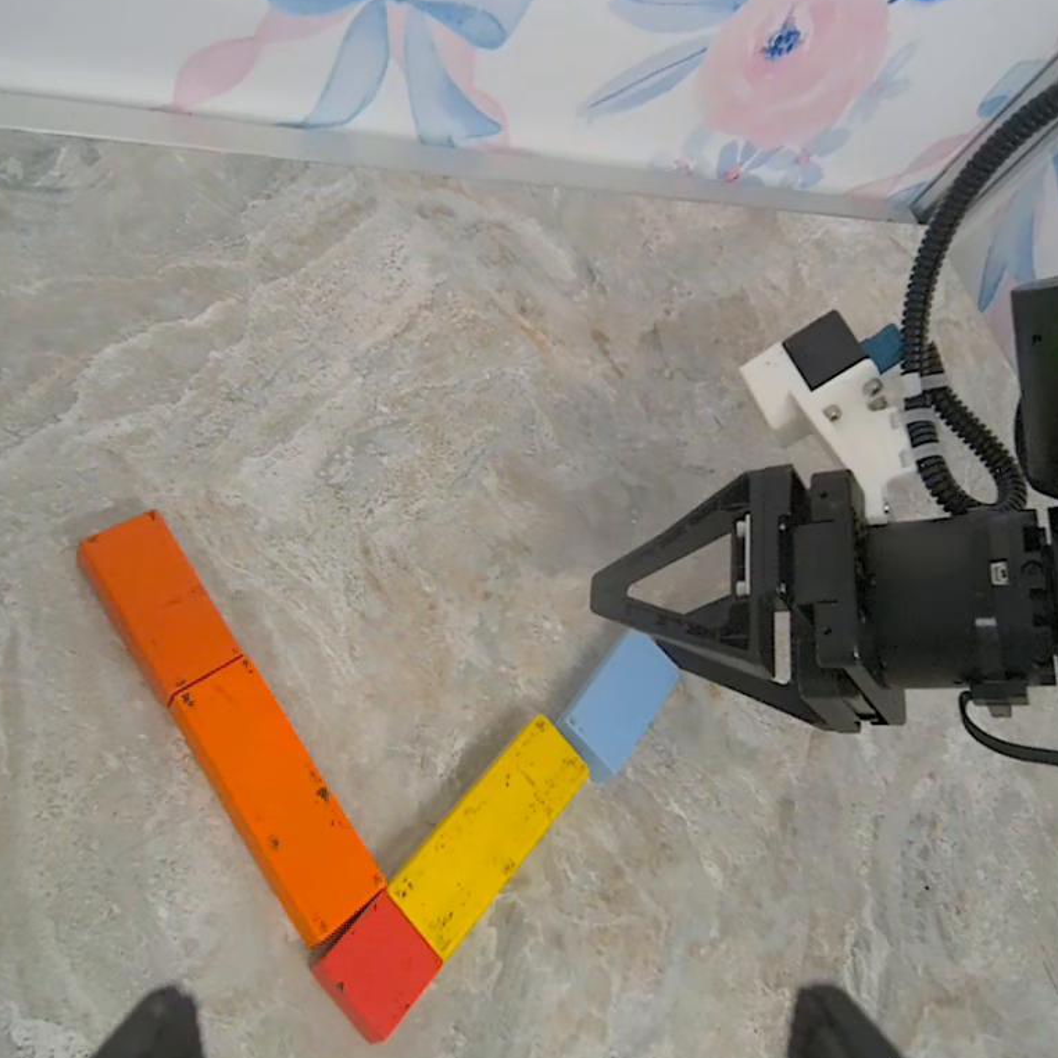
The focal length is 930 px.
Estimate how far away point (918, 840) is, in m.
0.440
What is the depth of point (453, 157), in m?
0.528
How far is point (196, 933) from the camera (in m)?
0.295
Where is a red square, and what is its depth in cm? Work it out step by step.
Position in the image: (375, 968)
Edge pixels: (343, 932), (416, 1003)
Span in the image = √((416 − 343)² + (1003 − 932)²) = 102 px
Actual span ≈ 3.2 cm
Depth = focal length × actual span / span in the image = 930 × 3.2 / 102 = 29.2 cm
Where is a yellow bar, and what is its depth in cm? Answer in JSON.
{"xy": [489, 837], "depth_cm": 33.7}
